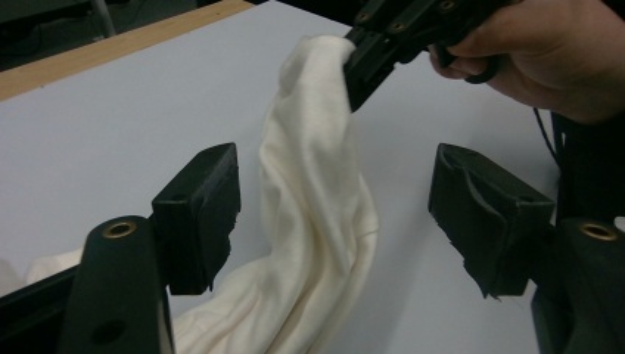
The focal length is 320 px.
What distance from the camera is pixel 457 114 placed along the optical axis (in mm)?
379

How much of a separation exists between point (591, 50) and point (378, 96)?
22.9cm

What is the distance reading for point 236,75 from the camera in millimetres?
392

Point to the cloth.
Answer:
(310, 183)

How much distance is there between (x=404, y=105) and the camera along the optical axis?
38.2cm

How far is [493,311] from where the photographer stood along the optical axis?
218 mm

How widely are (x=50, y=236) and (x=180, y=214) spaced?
0.222 meters

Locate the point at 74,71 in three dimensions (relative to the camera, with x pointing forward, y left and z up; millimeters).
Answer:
(398, 299, 133)

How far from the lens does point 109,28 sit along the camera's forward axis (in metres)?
1.511

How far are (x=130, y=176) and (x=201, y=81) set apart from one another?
0.515 ft

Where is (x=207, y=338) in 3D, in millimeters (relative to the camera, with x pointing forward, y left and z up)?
(177, 59, -89)

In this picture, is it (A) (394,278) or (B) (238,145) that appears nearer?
(A) (394,278)

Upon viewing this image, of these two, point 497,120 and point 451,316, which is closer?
point 451,316

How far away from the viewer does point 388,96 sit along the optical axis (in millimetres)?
392

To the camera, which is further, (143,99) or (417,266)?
(143,99)

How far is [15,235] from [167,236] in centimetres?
23.3

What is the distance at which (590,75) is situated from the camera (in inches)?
7.31

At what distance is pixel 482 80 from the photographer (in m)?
0.221
